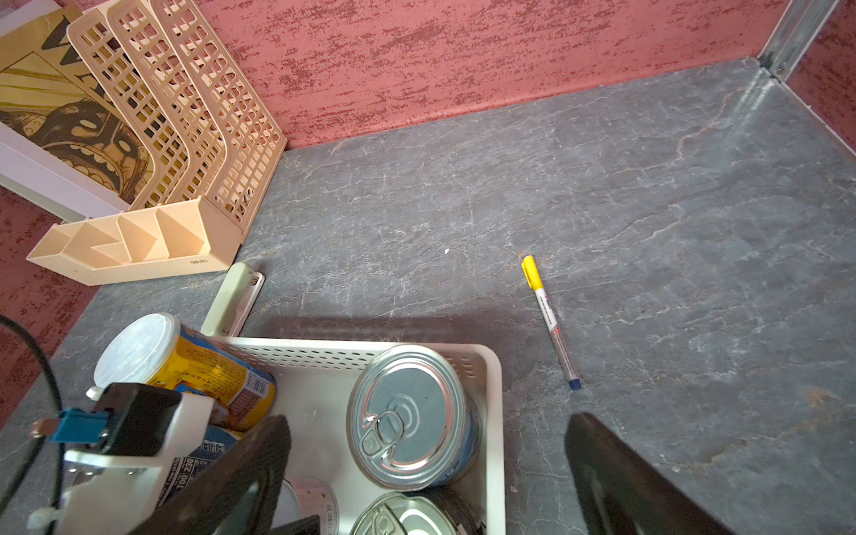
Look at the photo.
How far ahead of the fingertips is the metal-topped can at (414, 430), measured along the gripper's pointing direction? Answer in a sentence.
The remaining forward travel before the fingers are even with the metal-topped can at (414, 430) is 0.071 m.
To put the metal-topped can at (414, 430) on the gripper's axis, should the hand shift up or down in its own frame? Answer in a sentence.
In the gripper frame, the vertical direction toward the metal-topped can at (414, 430) is down.
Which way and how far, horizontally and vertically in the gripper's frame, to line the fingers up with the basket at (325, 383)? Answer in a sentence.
In the gripper's frame, pointing the fingers straight at the basket at (325, 383) calls for a shift of 0.115 m left and 0.184 m down.
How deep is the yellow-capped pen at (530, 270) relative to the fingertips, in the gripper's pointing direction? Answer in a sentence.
The fingertips would come level with the yellow-capped pen at (530, 270) after a forward move of 0.245 m.
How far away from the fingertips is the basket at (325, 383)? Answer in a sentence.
Distance from the claw tips to the basket at (325, 383) is estimated at 0.288 m.
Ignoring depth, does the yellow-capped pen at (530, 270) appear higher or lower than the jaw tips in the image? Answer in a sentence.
In the image, the yellow-capped pen at (530, 270) appears higher than the jaw tips.
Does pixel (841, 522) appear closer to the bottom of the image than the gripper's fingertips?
Yes.
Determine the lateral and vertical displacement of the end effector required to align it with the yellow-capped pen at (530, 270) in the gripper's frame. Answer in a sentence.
The sideways and vertical offset from the gripper's axis to the yellow-capped pen at (530, 270) is 0.122 m right and 0.075 m down.
